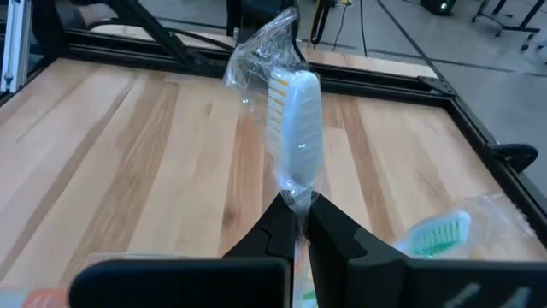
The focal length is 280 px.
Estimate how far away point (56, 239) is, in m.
0.264
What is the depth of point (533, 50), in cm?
356.2
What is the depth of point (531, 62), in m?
3.271
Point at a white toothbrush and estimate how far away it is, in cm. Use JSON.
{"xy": [439, 234], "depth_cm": 12.8}
